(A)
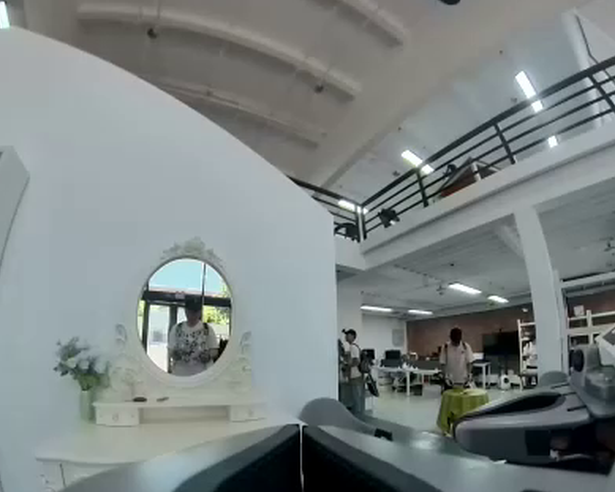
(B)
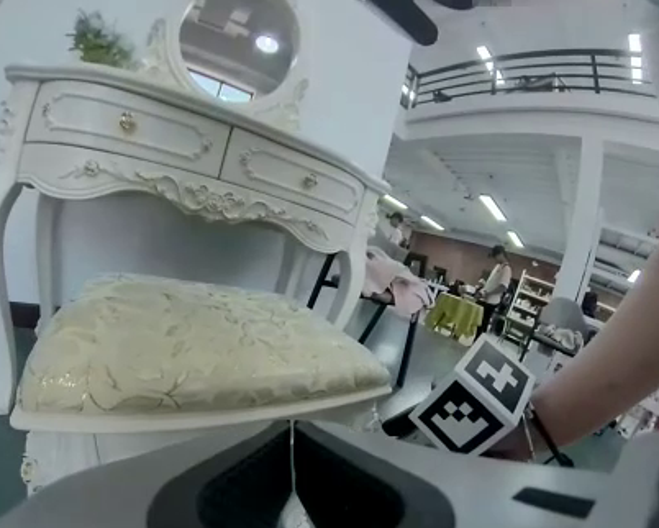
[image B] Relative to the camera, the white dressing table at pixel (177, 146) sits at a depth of 0.43 metres.
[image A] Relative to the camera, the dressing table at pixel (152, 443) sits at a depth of 0.50 metres.
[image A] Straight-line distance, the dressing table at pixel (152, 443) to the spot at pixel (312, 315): 1.01 metres.
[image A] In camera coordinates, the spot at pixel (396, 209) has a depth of 3.93 metres.
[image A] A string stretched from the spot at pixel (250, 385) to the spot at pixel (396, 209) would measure 3.64 metres.
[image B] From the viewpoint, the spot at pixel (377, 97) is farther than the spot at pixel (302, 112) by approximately 0.26 metres.
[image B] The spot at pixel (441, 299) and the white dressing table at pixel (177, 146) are 3.35 metres apart.
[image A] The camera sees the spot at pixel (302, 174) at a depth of 6.13 metres.
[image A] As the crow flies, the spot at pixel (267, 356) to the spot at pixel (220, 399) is 0.32 metres.
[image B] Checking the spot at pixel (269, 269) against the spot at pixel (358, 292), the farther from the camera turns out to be the spot at pixel (269, 269).
